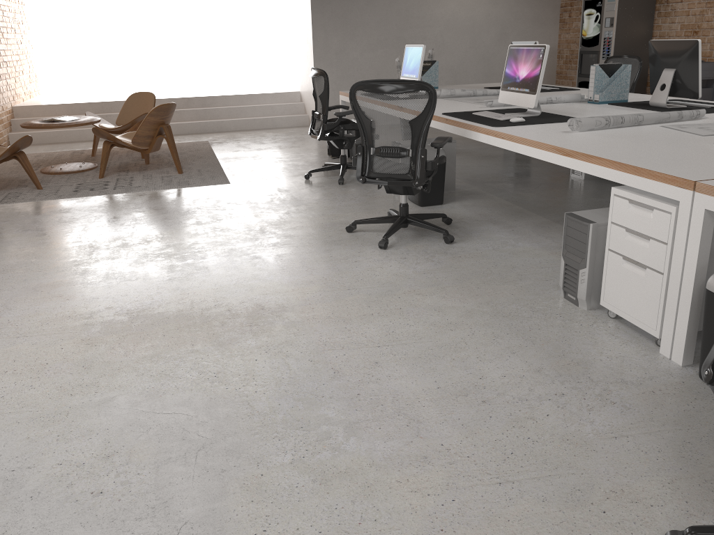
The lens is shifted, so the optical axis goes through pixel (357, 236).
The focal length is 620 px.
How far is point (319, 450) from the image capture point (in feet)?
6.88

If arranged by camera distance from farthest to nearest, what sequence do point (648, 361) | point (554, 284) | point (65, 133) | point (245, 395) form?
point (65, 133) > point (554, 284) > point (648, 361) > point (245, 395)

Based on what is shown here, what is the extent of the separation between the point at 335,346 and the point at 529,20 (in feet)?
29.3

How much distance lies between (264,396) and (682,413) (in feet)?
5.11

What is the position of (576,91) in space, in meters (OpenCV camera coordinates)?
(2.19, -1.44, 6.14)

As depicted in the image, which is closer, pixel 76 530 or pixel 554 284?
pixel 76 530

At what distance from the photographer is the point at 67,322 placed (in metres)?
3.13

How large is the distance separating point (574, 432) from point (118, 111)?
927 centimetres

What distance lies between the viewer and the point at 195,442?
216 cm

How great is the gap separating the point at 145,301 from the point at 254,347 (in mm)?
879

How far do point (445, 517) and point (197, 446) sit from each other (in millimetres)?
886

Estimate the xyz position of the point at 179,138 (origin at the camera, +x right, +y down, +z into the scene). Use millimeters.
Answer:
(-2620, -1437, 9117)

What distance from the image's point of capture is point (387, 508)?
1830 mm

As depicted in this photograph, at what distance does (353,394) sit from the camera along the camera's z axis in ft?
7.94

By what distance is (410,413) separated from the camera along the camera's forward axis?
2.29m

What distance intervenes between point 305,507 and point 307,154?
238 inches

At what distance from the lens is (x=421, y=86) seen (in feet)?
12.5

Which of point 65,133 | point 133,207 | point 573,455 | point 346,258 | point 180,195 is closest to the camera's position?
point 573,455

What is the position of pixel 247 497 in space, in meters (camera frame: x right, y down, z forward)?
(-0.33, 0.80, 1.89)

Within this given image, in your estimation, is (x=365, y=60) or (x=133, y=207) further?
(x=365, y=60)

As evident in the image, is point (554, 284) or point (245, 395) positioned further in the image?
point (554, 284)

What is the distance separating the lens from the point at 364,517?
1.80m

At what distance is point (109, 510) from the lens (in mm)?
1851
